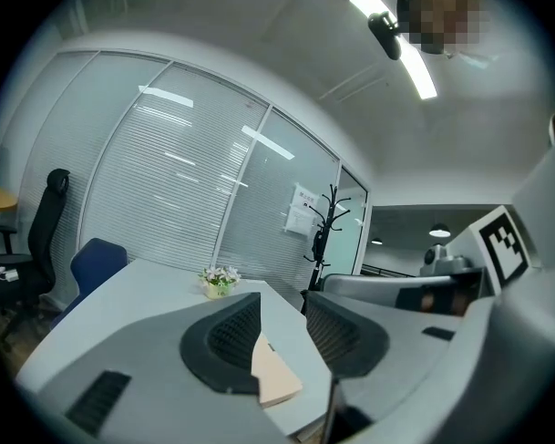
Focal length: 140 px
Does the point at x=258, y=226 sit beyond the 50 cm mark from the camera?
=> yes
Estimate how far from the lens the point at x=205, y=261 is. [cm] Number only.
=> 91.1
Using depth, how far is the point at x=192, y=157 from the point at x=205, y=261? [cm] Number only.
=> 74.6
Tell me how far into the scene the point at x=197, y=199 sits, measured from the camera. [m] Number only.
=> 0.873
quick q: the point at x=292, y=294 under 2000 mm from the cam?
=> yes
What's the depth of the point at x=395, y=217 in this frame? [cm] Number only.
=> 410.7
